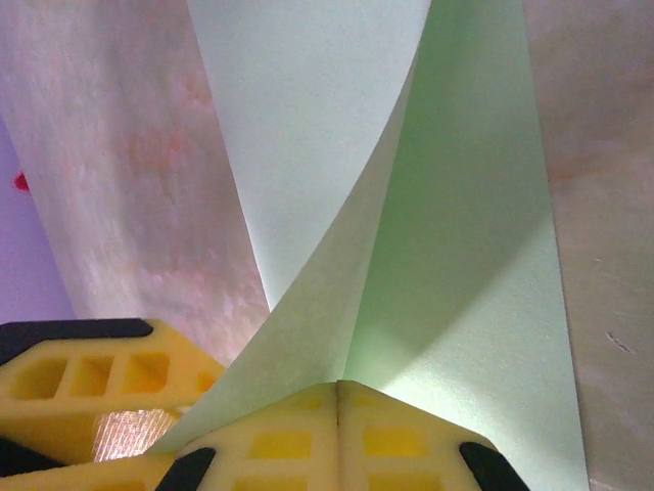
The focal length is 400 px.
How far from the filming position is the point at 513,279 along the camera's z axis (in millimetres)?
79

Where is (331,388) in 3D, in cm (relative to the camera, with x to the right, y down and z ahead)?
(0.0, 3.1, 8.6)

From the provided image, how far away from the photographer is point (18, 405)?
83mm

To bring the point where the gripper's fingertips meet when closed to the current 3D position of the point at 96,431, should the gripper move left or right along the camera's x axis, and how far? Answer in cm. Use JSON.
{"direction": "left", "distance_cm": 5.4}

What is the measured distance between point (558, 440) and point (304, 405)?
0.175ft

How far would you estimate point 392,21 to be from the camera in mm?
81

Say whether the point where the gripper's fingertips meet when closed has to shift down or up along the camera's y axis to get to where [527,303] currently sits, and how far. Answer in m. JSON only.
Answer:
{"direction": "up", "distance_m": 0.025}

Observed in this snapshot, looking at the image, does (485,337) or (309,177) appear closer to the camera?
(485,337)

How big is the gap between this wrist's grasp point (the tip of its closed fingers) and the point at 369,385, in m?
0.031

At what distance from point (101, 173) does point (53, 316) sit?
1.479 feet

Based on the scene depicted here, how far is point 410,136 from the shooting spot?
0.086 metres

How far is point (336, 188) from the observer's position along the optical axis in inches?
4.22

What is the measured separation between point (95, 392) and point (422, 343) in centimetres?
7.9

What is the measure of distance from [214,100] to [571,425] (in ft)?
0.449

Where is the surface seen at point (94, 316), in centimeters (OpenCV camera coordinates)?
(-26.0, 7.8, 43.6)

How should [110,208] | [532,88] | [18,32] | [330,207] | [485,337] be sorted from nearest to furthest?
1. [532,88]
2. [485,337]
3. [330,207]
4. [110,208]
5. [18,32]

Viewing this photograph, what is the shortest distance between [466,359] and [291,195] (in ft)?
0.220

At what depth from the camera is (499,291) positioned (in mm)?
82

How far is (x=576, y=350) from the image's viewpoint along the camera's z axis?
7.4 cm

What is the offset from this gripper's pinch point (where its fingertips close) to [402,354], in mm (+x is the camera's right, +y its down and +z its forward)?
(18, -7, 15)

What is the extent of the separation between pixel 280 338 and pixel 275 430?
0.054 ft

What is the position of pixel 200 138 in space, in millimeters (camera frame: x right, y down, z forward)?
(-49, -41, 152)

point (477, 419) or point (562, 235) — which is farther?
point (477, 419)

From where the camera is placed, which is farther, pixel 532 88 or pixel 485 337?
pixel 485 337

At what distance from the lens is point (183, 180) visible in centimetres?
17.3

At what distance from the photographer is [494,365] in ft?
0.288

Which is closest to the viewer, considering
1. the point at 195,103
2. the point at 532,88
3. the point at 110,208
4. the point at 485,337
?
the point at 532,88
